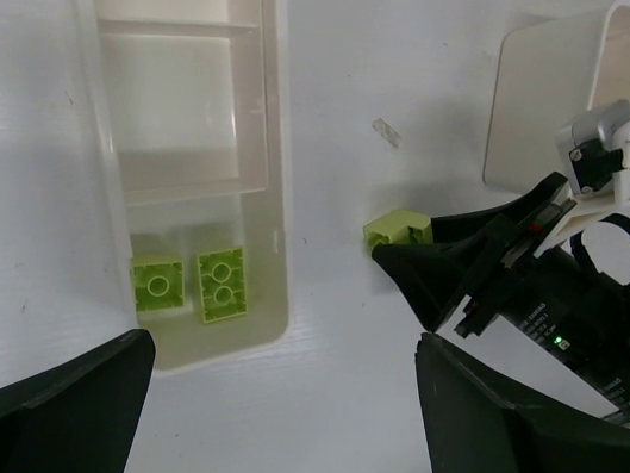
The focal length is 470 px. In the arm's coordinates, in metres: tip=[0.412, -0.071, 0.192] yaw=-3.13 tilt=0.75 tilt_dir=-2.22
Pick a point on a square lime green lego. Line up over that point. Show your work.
Square lime green lego: pixel (399, 226)
Going straight down, the gripper lands at: (150, 241)
Gap right in the picture ~ 0.186 m
Gap up in the picture ~ -0.003 m
Picture right, in the arm's axes = (cos(yaw), sin(yaw)) = (cos(-3.13), sin(-3.13)) = (-1.000, -0.012)
Picture up, in the arm's axes = (-sin(yaw), cos(yaw)) = (0.012, -1.000)
Move = gap right * picture right + gap up * picture up = 0.186 * (-1.000, -0.012) + (-0.003) * (0.012, -1.000) = (-0.186, 0.001) m
Goal = tip + move = (0.412, -0.071) + (-0.186, 0.001) = (0.226, -0.070) m
Distance to move = sqrt((-0.186)**2 + 0.001**2) = 0.186 m
Lined up before moving (within 0.02 m)? 0.186 >= 0.02, so no
